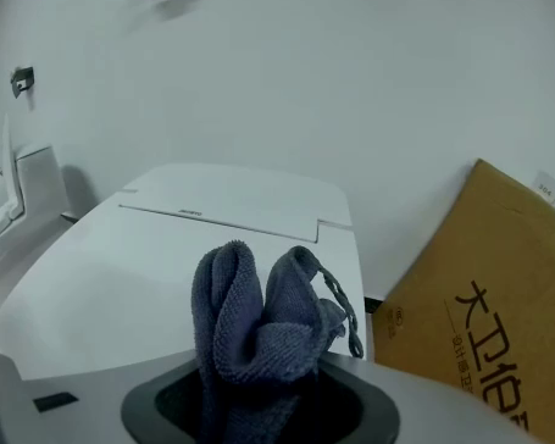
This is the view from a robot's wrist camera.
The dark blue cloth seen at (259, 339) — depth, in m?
About 0.063 m
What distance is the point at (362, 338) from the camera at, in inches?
About 4.8 in
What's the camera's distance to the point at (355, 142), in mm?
About 409 mm
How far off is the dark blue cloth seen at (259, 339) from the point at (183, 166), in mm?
About 393 mm
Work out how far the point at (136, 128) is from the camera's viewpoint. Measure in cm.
About 49.5 cm
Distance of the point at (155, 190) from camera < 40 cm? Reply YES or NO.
YES
